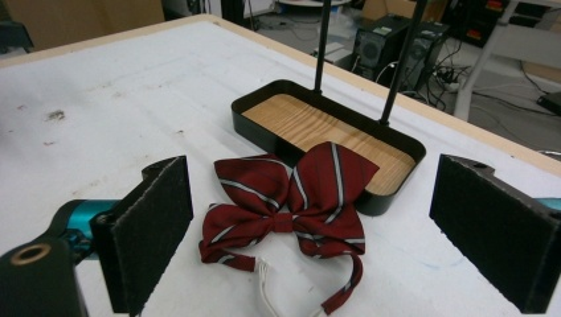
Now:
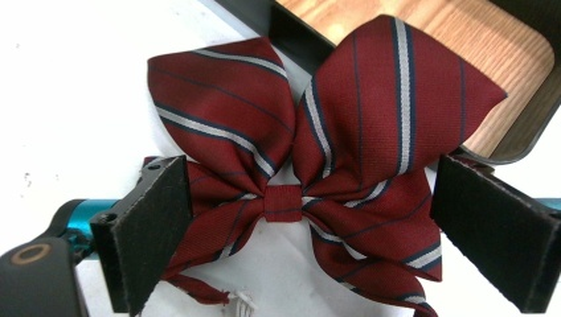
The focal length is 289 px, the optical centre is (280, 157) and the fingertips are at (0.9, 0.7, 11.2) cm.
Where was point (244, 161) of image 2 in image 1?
[263, 202]
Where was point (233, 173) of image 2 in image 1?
[258, 207]
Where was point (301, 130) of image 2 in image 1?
[292, 188]
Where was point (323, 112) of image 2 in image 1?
[302, 179]
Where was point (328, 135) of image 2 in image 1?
[305, 190]
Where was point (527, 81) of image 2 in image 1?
[403, 172]
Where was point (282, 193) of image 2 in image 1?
[282, 215]
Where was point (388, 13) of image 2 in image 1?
[329, 140]
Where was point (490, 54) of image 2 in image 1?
[384, 161]
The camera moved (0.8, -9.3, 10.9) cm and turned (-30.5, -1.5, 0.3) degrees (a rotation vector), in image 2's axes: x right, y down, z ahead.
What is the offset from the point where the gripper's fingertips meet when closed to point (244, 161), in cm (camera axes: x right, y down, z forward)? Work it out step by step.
Match in image 1: (263, 202)
Lens distortion: small
With the camera's turn undone = (263, 202) rotated by (30.5, 1.5, -0.3) degrees = (270, 42)
Parallax in y = 42 − 161 = -119 px
Pixels from centre = 42 − 157 = -115 px
Depth = (focal length × move down − pixels from centre × move ahead) / parallax = (289 × (-9.3) − (-115) × 10.9) / (-119) = (-2687.7 − (-1253.5)) / (-119) = -1434.2 / (-119) = 12.1 cm
Right of the camera = (x − centre x) × depth / focal length = (244 − 280) × 12.1 / 289 = -1.5 cm
Down from the camera = (y − centre y) × depth / focal length = (161 − 157) × 12.1 / 289 = 0.2 cm
Offset = (right, down, depth) − fingertips = (-1.5, 0.2, 12.1) − (0.9, 0.7, 11.2) = (-2.4, -0.5, 0.9) cm
Would closing now pinch that exact spot? maybe
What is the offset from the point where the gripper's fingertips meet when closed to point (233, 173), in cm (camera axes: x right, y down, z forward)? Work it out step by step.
Match in image 1: (258, 207)
Lens distortion: small
With the camera's turn undone = (258, 207) rotated by (30.5, 1.5, -0.3) degrees = (265, 48)
Parallax in y = 48 − 173 = -125 px
Pixels from centre = 48 − 157 = -109 px
Depth = (focal length × move down − pixels from centre × move ahead) / parallax = (289 × (-9.3) − (-109) × 10.9) / (-125) = (-2687.7 − (-1188.1)) / (-125) = -1499.6 / (-125) = 12.0 cm
Right of the camera = (x − centre x) × depth / focal length = (233 − 280) × 12.0 / 289 = -2.0 cm
Down from the camera = (y − centre y) × depth / focal length = (173 − 157) × 12.0 / 289 = 0.7 cm
Offset = (right, down, depth) − fingertips = (-2.0, 0.7, 12.0) − (0.9, 0.7, 11.2) = (-2.9, 0.0, 0.8) cm
Would closing now pinch that exact spot? maybe
